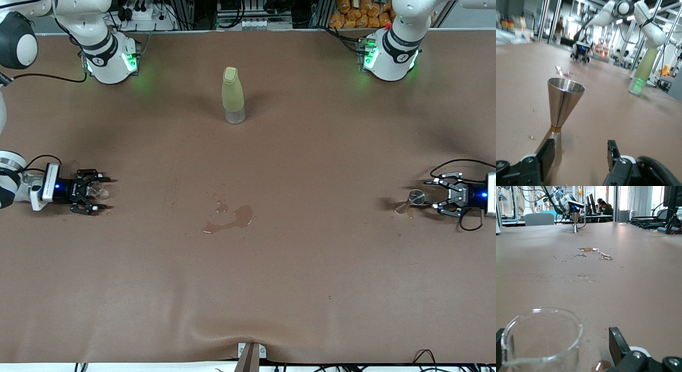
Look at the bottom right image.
- How far left or right should I steer the arm to line up with the small puddle at (585, 250)?
A: 66 mm left B: 66 mm right
- B
- What's the remaining forward stroke to the small puddle at (585, 250)?
A: 729 mm B: 427 mm
- B
- As the gripper's camera sees it, which way, up or down, to aim at the small puddle at (585, 250)?
A: up B: down
- A
